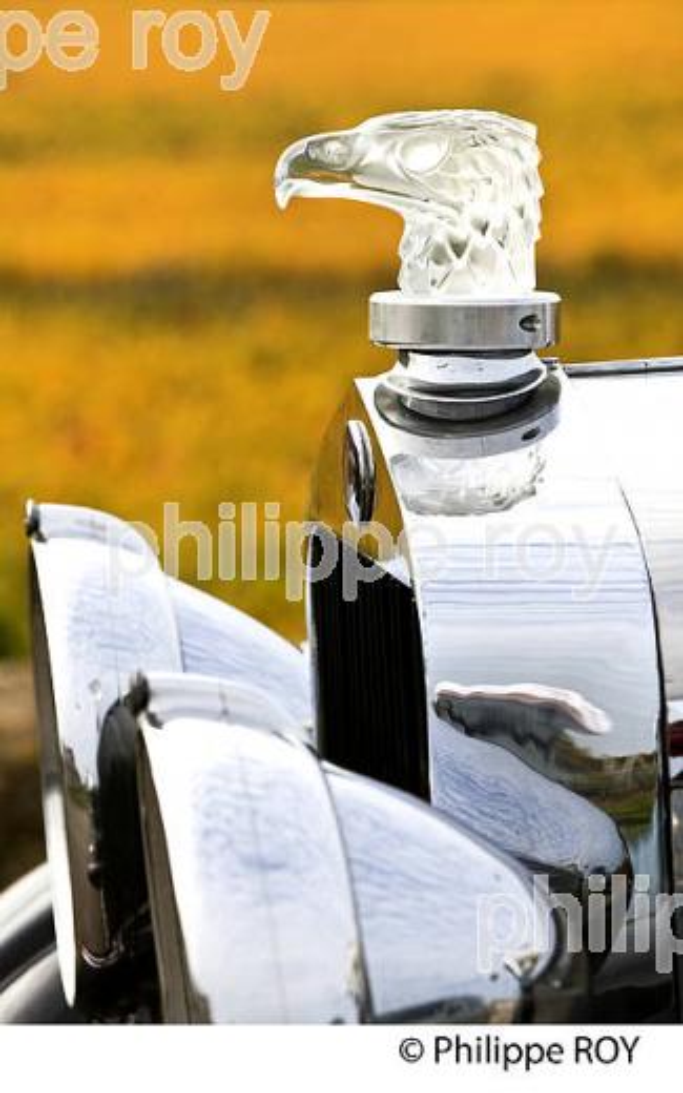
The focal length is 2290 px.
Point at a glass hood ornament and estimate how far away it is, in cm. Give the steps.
Location: (446, 249)
Edge pixels: (396, 114), (503, 406)
Apparent size = √((503 - 396)² + (406 - 114)²) = 311 px
Real size ≈ 15.5 cm
Distance from the camera = focal length · real size / apparent size = 2290 · 15.5 / 311 = 114.1 cm
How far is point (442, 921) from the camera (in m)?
0.972
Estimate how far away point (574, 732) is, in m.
1.016
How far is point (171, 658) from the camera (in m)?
1.241
